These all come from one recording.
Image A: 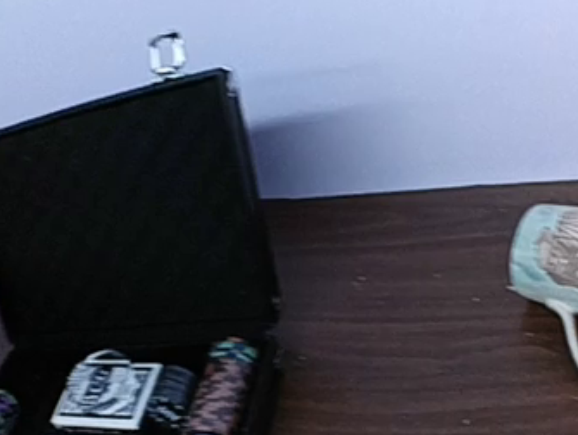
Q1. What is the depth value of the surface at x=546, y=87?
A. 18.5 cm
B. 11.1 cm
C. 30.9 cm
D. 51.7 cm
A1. D

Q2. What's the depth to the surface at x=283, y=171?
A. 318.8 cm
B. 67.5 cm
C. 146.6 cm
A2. B

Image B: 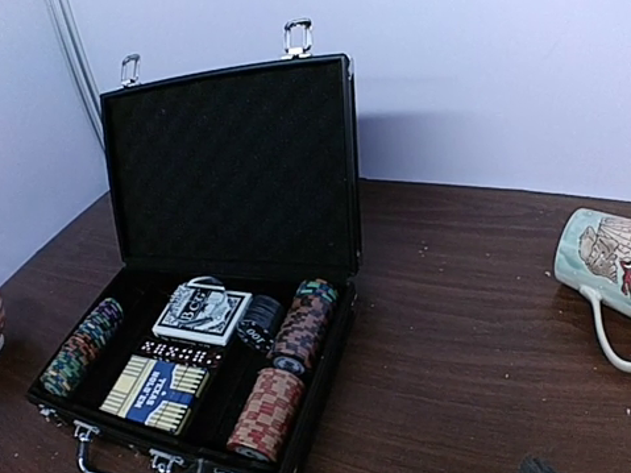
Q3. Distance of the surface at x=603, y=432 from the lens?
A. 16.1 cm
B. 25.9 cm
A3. B

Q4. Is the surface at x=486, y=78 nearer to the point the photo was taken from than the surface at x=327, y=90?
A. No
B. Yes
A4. A

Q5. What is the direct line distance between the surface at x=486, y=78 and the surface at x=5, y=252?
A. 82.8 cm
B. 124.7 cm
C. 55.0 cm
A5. A

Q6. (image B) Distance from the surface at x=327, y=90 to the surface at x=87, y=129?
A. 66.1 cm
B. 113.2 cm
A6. A

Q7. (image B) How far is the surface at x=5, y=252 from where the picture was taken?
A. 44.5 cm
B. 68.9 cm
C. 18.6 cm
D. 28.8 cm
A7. B

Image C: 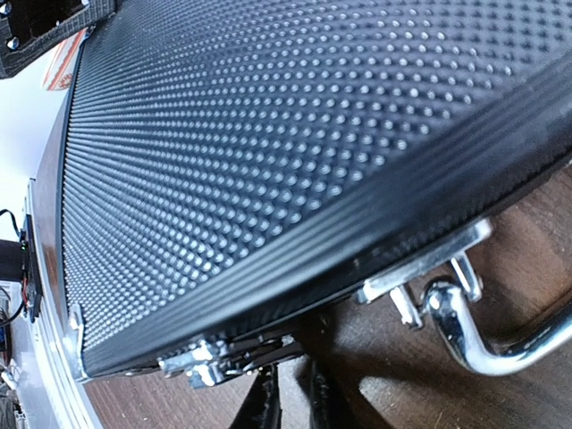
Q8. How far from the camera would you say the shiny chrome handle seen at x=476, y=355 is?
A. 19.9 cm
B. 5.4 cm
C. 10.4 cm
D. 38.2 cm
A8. B

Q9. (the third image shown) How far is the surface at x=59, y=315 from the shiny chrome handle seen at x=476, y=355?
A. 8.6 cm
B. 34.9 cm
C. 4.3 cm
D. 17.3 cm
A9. B

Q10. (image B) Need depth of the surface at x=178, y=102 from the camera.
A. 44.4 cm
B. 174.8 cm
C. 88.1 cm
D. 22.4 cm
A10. A

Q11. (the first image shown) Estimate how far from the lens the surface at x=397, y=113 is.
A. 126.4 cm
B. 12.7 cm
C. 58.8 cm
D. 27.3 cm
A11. C

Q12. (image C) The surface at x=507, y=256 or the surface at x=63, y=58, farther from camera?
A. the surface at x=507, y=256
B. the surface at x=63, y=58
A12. B

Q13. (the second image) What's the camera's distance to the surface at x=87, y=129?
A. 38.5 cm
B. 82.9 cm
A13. B

